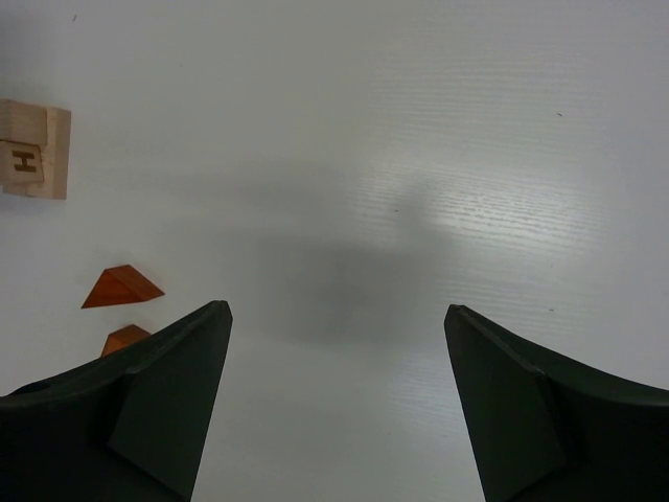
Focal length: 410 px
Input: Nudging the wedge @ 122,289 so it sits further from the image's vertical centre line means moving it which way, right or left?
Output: left
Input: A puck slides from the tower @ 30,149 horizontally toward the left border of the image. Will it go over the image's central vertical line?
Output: no
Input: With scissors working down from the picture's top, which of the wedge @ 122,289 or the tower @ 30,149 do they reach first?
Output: the tower
